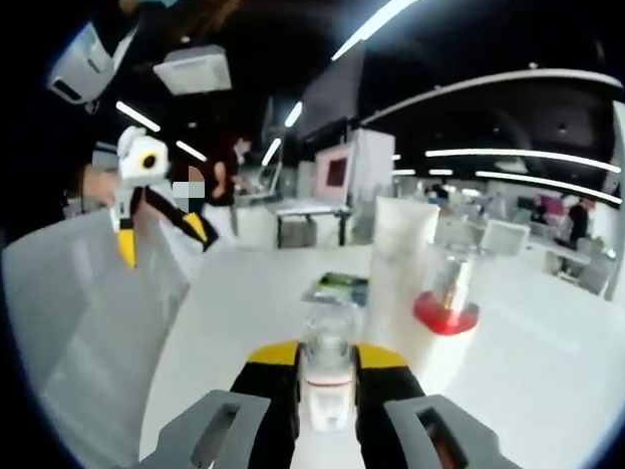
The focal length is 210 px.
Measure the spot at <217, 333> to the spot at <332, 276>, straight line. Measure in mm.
291
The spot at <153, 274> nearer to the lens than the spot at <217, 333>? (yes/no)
no
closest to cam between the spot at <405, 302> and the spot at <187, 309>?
spot at <405, 302>
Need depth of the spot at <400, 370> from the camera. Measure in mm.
73
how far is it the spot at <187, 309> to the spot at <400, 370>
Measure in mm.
343
